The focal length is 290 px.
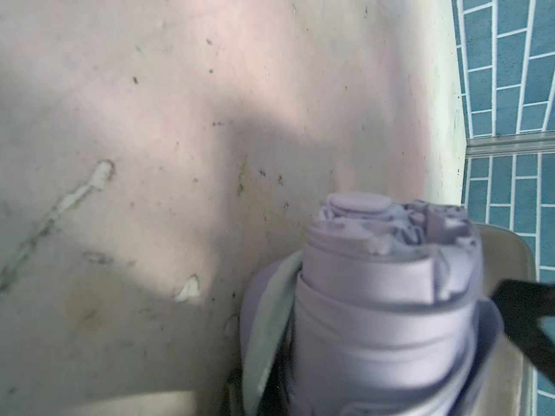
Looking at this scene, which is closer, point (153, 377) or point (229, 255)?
point (153, 377)

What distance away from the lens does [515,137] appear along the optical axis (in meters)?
0.697

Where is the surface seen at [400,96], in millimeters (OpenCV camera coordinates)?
(98, -84, 247)

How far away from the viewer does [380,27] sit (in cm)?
20.1

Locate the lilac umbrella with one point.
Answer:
[381, 335]

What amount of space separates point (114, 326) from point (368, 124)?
17.2 cm

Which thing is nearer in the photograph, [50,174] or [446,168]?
[50,174]

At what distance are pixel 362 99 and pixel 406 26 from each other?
12.1 centimetres

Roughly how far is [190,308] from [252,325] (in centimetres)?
1.8

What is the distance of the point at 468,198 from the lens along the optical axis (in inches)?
28.90

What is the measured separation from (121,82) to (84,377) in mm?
60

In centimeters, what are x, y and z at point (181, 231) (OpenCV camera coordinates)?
(-2.6, 0.6, 7.6)

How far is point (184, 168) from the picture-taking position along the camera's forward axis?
0.076 m

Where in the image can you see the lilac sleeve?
(251, 311)

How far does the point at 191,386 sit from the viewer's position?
0.079 metres

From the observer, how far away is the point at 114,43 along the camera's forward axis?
0.061 m

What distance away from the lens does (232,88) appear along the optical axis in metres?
0.090

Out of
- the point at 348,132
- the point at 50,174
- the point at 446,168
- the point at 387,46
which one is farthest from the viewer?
the point at 446,168

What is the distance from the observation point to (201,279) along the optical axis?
0.082 metres
